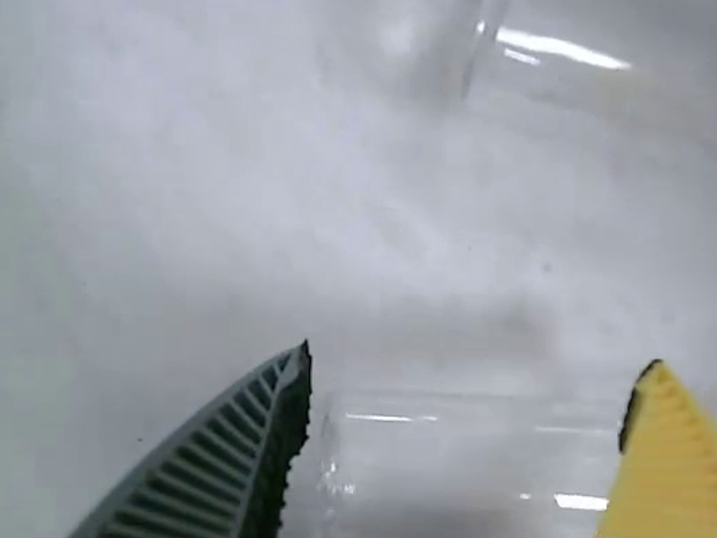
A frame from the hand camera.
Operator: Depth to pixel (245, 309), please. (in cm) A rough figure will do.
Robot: 14 centimetres
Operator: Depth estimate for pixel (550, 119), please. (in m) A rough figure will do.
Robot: 0.13 metres
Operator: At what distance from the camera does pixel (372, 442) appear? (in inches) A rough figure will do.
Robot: 6 inches
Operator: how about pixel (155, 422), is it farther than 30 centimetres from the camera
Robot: No
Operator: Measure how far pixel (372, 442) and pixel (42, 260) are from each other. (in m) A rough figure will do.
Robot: 0.09 metres
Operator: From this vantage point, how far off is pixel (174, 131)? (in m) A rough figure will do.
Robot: 0.13 metres
